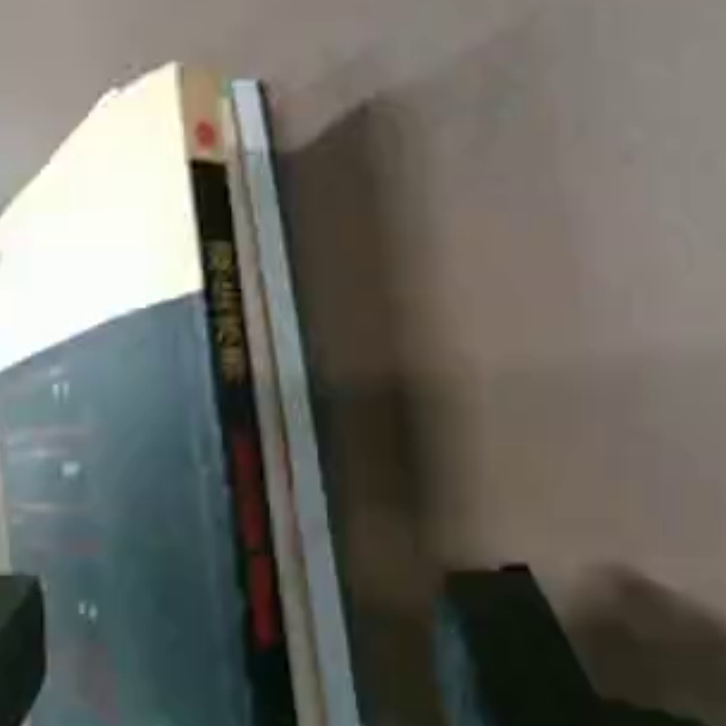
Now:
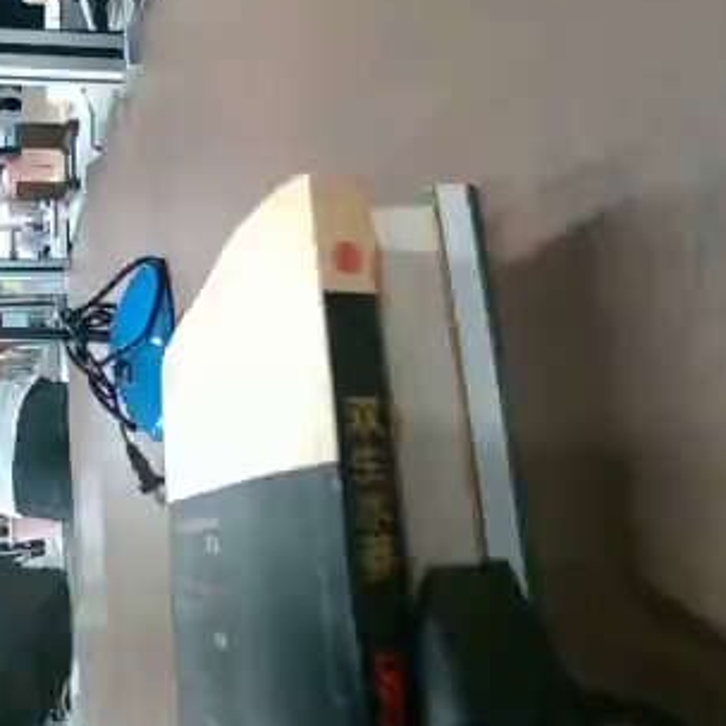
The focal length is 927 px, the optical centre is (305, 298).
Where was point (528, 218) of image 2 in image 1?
[313, 104]
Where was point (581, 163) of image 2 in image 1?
[356, 55]
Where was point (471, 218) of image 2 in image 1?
[261, 112]
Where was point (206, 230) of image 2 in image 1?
[11, 147]
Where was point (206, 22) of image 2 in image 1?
out of view
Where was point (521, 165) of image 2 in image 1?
[309, 60]
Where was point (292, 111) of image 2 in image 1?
[97, 20]
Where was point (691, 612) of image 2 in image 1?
[439, 391]
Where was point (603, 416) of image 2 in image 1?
[374, 255]
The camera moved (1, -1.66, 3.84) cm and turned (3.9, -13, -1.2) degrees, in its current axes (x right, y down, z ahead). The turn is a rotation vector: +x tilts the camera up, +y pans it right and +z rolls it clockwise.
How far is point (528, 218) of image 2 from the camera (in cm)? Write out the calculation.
Same point in image 1: (313, 104)
Lens distortion: small
Without the rotation = (313, 104) rotated by (-3.9, 13, 1.2) degrees = (530, 167)
Parallax in y = 167 - 218 = -51 px
Pixels from centre = 167 - 298 = -131 px
Depth = (focal length × move down - pixels from centre × move ahead) / parallax = (927 × (-1.66) - (-131) × 3.84) / (-51) = (-1538.82 - (-503.04)) / (-51) = -1035.78 / (-51) = 20.3 cm
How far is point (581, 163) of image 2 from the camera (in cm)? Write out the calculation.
Same point in image 1: (356, 55)
Lens distortion: small
Without the rotation = (356, 55) rotated by (-3.9, 13, 1.2) degrees = (576, 117)
Parallax in y = 117 - 163 = -46 px
Pixels from centre = 117 - 298 = -181 px
Depth = (focal length × move down - pixels from centre × move ahead) / parallax = (927 × (-1.66) - (-181) × 3.84) / (-46) = (-1538.82 - (-695.04)) / (-46) = -843.78 / (-46) = 18.3 cm
